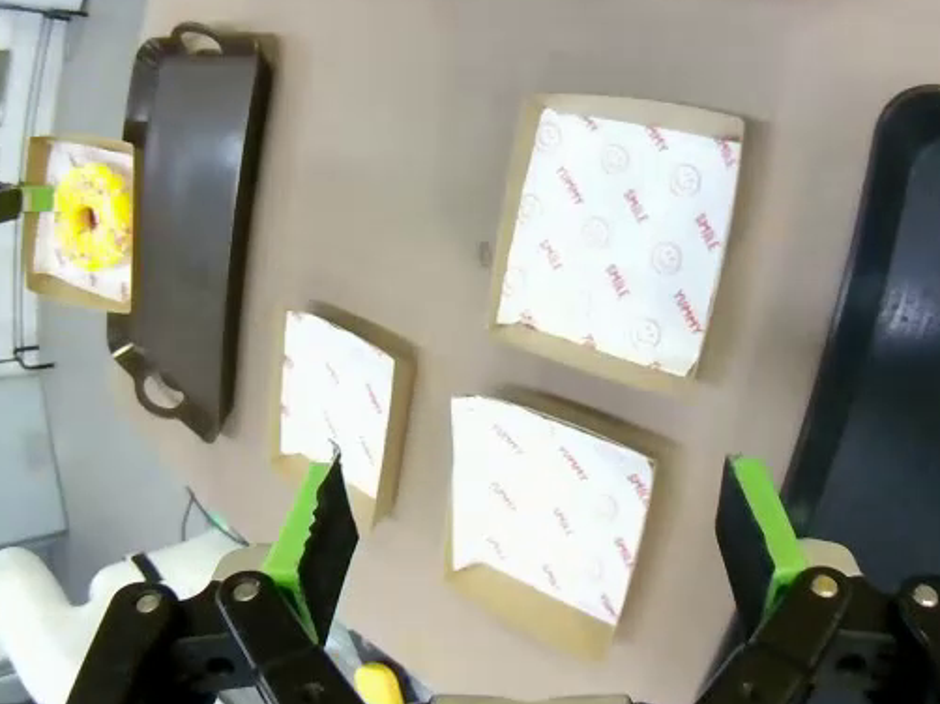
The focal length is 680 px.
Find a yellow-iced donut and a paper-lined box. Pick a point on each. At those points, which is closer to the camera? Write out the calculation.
Yellow-iced donut: at (92, 205), depth ≈ 48.5 cm
Paper-lined box: at (620, 186), depth ≈ 38.4 cm
Compare the depths: 38.4 < 48.5
Answer: paper-lined box
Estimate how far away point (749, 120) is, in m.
0.341
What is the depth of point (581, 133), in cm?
39.5
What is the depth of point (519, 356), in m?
0.429
